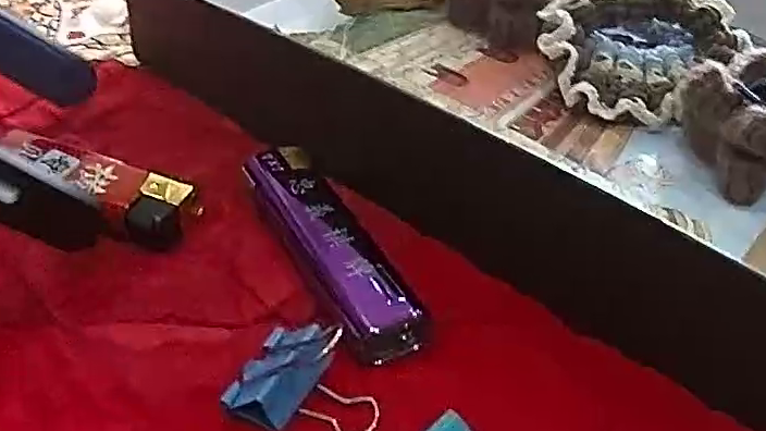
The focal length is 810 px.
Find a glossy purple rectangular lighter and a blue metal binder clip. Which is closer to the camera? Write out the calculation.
Glossy purple rectangular lighter: at (336, 254), depth ≈ 20.9 cm
Blue metal binder clip: at (276, 390), depth ≈ 17.6 cm
Depths: 17.6 < 20.9
Answer: blue metal binder clip
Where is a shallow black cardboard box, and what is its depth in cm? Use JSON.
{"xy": [590, 256], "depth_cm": 19.4}
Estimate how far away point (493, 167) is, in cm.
20.0
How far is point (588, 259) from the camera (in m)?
0.195
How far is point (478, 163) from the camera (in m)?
0.202
